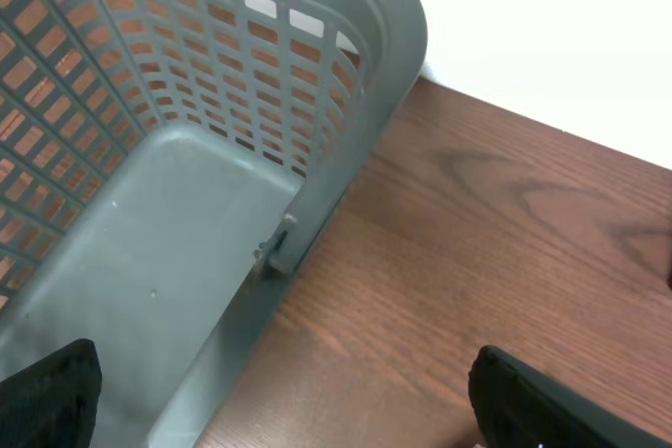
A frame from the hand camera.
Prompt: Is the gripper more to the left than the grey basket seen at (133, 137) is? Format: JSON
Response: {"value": false}

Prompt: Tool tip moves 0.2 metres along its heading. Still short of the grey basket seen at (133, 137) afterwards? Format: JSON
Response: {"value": true}

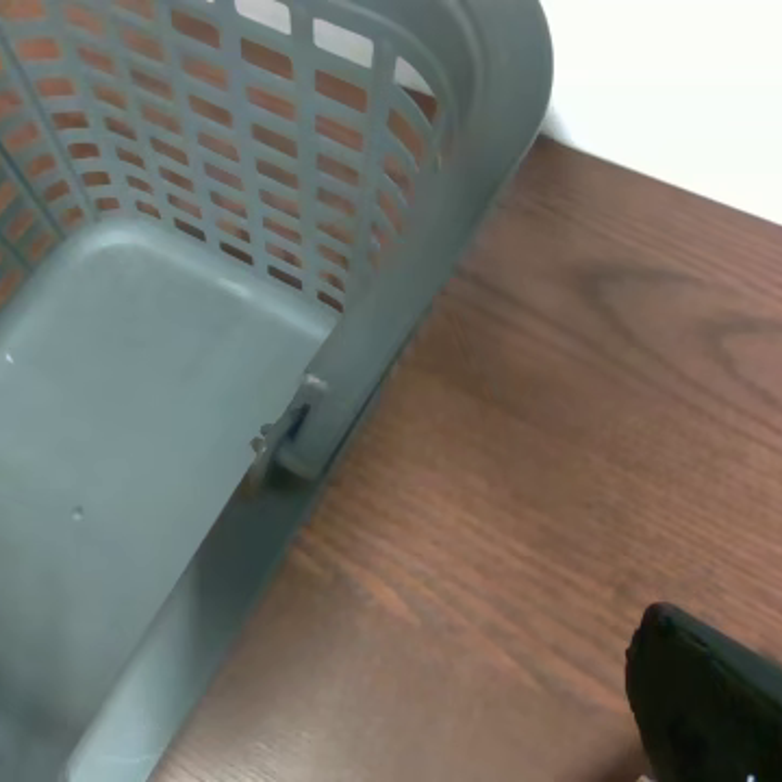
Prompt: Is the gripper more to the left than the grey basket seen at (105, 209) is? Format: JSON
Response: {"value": false}

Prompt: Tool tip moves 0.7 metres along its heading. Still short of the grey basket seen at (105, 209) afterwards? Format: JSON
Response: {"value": false}

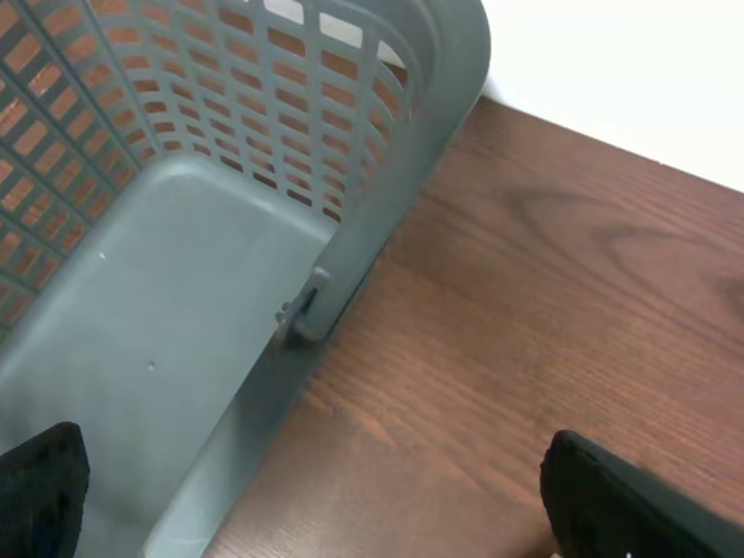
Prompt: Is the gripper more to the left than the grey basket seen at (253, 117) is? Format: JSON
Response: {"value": false}

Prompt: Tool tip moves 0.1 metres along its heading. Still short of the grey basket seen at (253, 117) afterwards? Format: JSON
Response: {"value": true}

